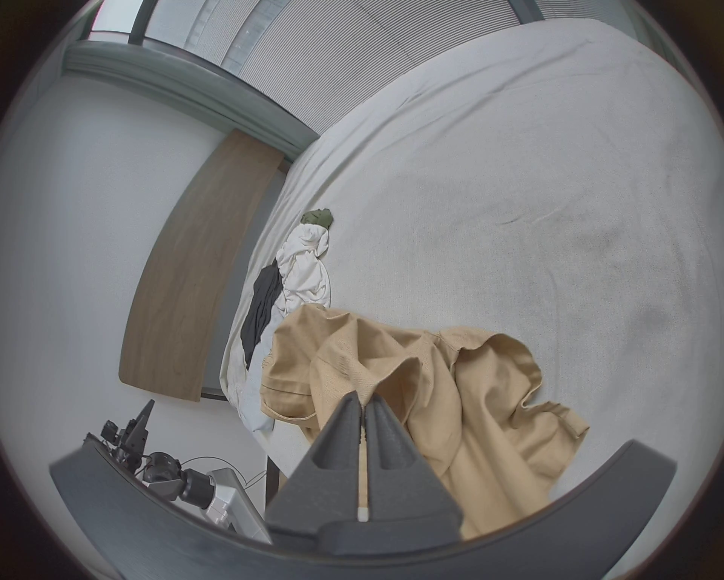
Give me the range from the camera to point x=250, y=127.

The depth is 34.5 inches.

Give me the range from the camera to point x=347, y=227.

The depth is 15.9 inches.

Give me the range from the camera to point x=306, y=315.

The depth is 10.4 inches.

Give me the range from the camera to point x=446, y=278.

The depth is 8.6 inches.

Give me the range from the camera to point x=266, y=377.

The depth is 9.1 inches.

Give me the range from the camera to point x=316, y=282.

The depth is 15.2 inches.

